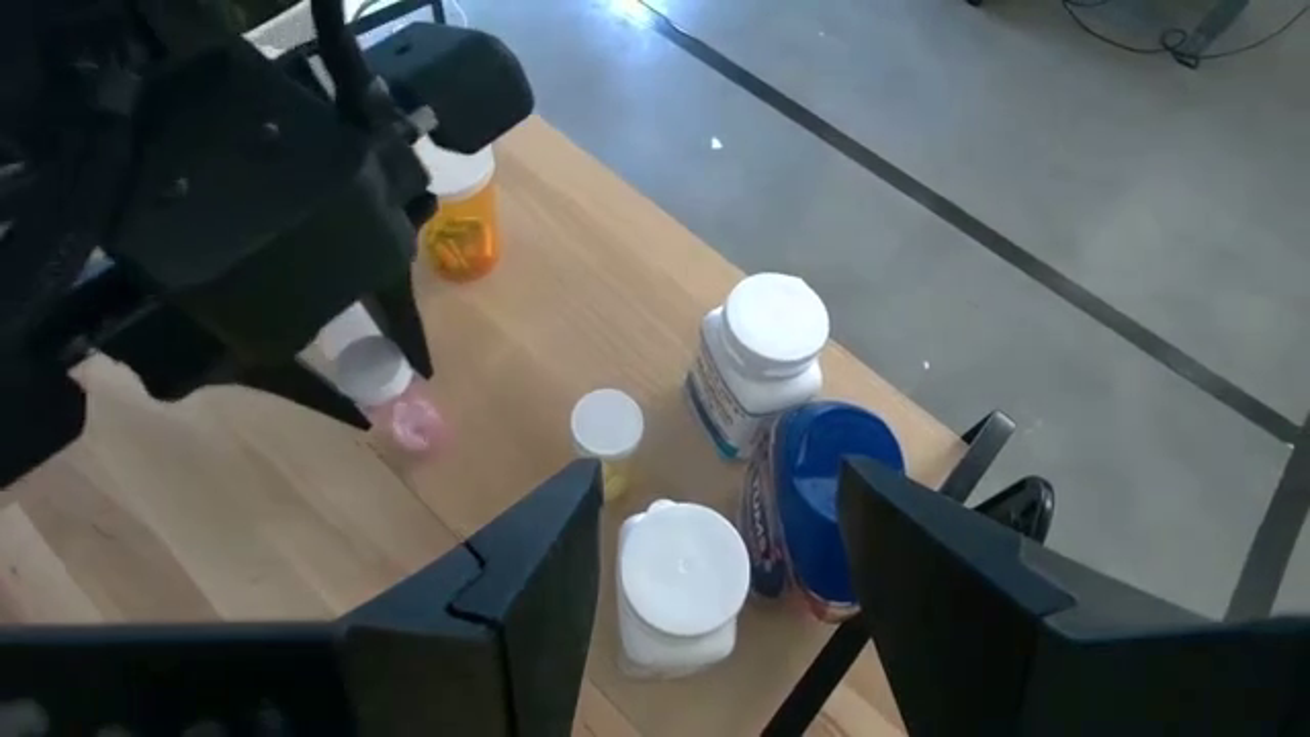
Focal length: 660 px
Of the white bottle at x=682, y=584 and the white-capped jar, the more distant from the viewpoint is the white-capped jar.
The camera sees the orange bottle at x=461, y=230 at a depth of 12.1 inches.
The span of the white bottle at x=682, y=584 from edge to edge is 1.5 inches.
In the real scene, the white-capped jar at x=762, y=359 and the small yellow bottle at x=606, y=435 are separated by 2.4 inches, point to point.
